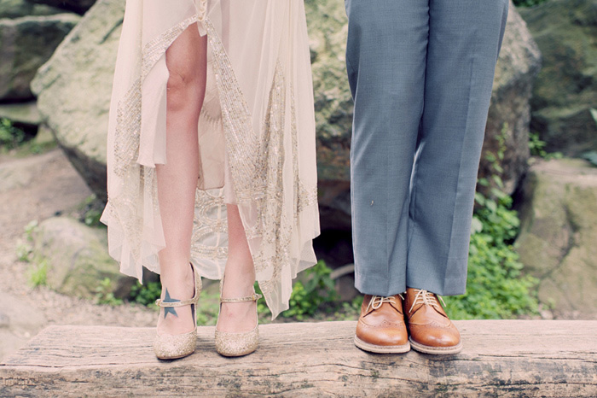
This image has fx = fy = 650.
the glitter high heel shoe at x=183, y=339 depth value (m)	1.24
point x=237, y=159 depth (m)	1.23
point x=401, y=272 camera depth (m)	1.27
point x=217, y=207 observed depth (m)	1.41
